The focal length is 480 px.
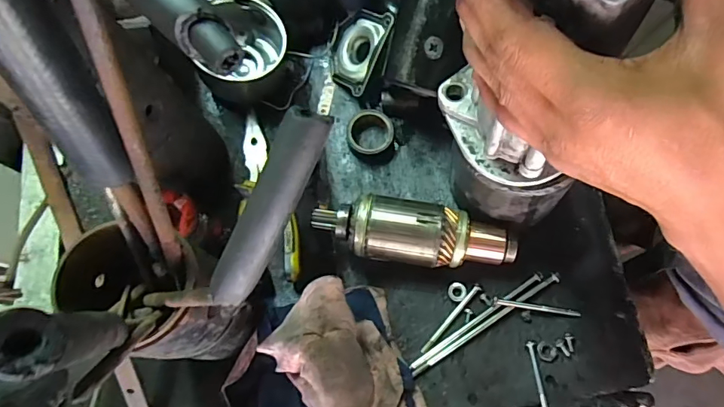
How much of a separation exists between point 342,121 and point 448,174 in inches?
4.94

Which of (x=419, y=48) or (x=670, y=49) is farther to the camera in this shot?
(x=419, y=48)

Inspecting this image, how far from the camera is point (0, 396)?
0.204 meters

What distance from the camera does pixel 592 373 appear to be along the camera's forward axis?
1.303 ft

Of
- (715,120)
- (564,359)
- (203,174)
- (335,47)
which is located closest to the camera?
(715,120)

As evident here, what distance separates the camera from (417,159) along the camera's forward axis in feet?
1.634

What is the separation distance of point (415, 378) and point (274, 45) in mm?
369

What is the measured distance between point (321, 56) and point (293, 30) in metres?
0.038

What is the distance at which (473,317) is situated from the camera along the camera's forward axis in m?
0.428

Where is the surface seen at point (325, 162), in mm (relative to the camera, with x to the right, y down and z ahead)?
(-35, -41, 503)

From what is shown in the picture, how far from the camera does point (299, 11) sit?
1.695ft

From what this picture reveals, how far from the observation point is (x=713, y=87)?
18.1cm

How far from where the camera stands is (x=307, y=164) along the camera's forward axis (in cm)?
18.3

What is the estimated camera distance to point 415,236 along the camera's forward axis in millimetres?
417

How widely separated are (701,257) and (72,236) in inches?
15.08

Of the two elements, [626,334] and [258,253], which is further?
[626,334]

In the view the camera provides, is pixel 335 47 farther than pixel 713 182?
Yes

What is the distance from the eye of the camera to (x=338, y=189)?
0.494 meters

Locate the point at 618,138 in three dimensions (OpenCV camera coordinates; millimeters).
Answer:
(106, -27, 190)

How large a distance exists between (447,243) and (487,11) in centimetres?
24.1

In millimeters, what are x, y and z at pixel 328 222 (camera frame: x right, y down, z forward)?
(-29, 18, 441)

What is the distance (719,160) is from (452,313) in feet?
0.918

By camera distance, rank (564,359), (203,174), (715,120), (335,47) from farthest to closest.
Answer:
1. (335,47)
2. (203,174)
3. (564,359)
4. (715,120)
